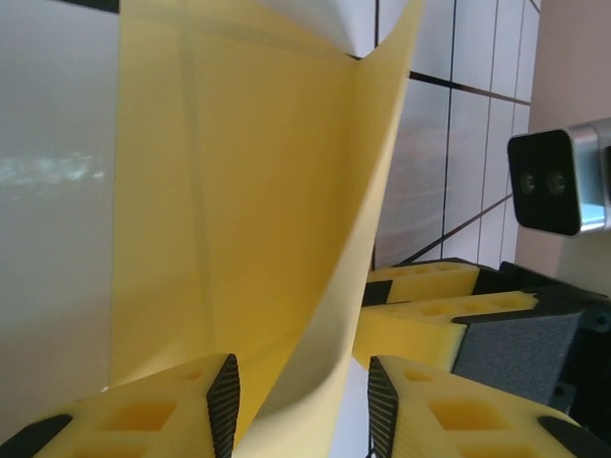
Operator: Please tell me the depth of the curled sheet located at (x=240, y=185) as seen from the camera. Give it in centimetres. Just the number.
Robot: 11.7
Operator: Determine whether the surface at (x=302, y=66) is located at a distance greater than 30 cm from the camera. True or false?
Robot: False
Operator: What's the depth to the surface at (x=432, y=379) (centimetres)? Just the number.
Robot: 7.7
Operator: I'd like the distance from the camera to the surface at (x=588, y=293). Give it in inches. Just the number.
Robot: 5.5
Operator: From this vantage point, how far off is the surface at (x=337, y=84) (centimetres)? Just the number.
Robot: 15.0
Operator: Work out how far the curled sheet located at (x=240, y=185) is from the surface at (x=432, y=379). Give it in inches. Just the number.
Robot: 2.9
